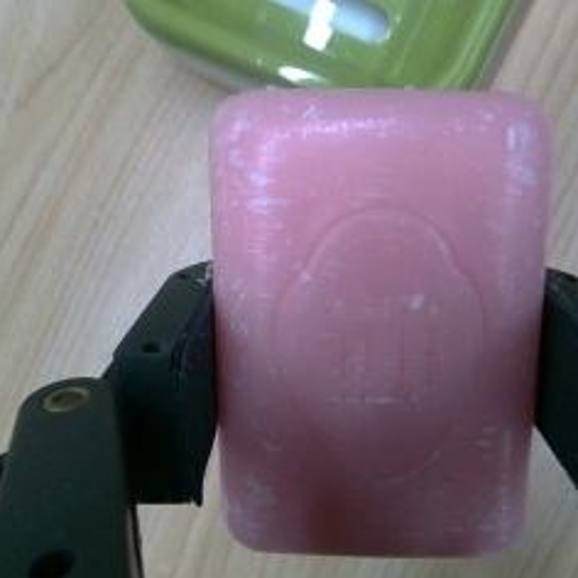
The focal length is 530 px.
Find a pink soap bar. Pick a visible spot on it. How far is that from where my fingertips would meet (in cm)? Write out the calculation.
Where the fingertips would meet: pixel (363, 303), depth ≈ 11.2 cm
Pink soap bar: pixel (383, 184), depth ≈ 7.4 cm
Ahead = object depth - fingertip depth = 7.4 - 11.2 = -3.8 cm
Right of the fingertips ≈ -0.1 cm
Down from the fingertips ≈ -1.7 cm
Distance = √(ahead² + right² + down²) = √((-3.8)² + (-0.1)² + (-1.7)²) = 4.2 cm
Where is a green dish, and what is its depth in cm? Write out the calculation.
Position in the image: (446, 42)
Edge pixels: (170, 44), (503, 44)
Apparent size = 503 - 170 = 333 px
Real size ≈ 7.8 cm
Distance = focal length · real size / apparent size = 530 · 7.8 / 333 = 12.4 cm
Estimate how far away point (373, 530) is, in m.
0.086
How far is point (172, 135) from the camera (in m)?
0.161
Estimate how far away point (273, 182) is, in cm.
7.5
